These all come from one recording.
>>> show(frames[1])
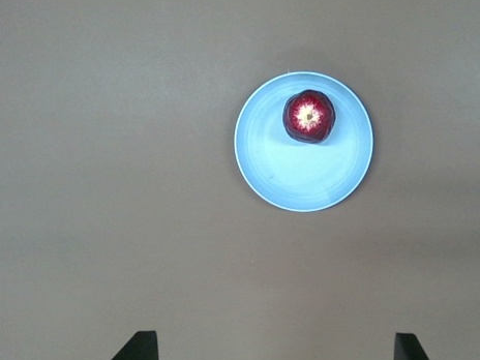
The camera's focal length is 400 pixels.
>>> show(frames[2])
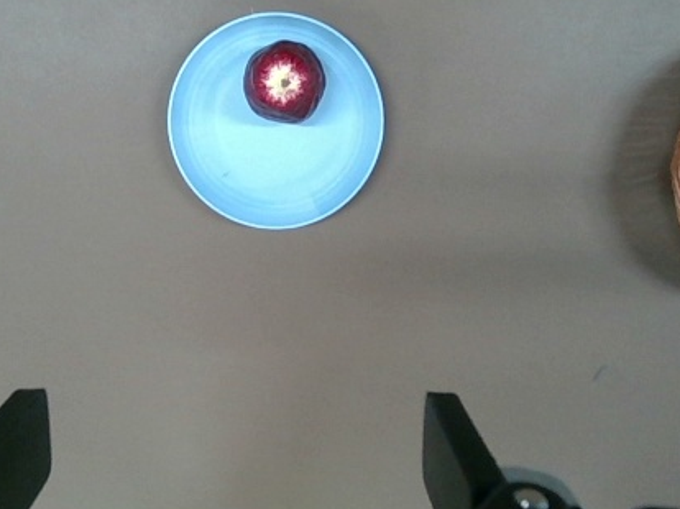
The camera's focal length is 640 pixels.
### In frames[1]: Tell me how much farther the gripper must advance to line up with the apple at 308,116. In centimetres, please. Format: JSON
{"estimate_cm": 35.9}

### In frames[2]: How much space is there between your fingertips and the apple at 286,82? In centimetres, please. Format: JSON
{"estimate_cm": 38.8}

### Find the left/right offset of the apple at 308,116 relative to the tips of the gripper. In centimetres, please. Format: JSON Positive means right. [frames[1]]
{"right_cm": 1.9}

